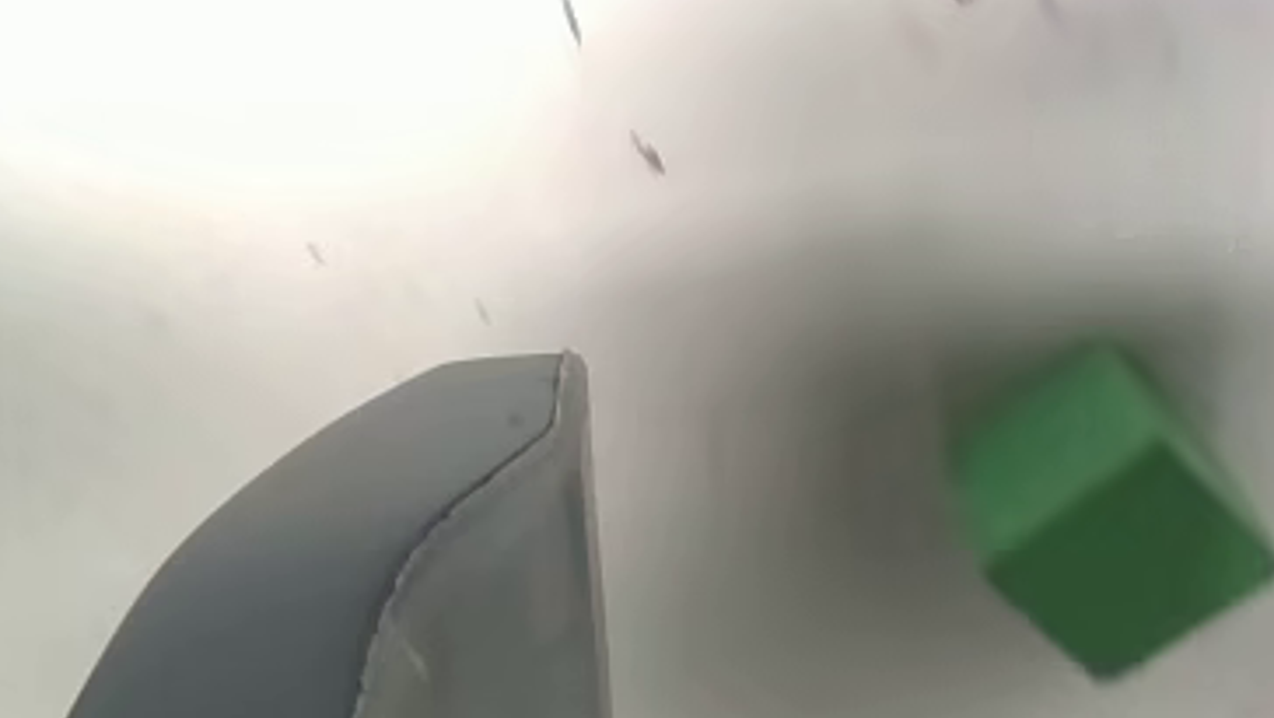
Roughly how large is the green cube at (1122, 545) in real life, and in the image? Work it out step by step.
Real span ≈ 5.5 cm
Edge pixels: (1019, 390), (1182, 635)
Span in pixels = √((1182 − 1019)² + (635 − 390)²) = 294 px
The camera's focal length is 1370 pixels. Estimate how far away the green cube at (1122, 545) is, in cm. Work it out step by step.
Depth = focal length × real span / span in pixels = 1370 × 5.5 / 294 = 25.6 cm
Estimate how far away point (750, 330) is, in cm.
26.4
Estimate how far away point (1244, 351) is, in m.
0.261
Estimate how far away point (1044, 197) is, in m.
0.246
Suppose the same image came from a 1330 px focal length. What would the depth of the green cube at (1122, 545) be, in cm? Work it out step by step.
Depth = focal length × real span / span in pixels = 1330 × 5.5 / 294 = 24.9 cm
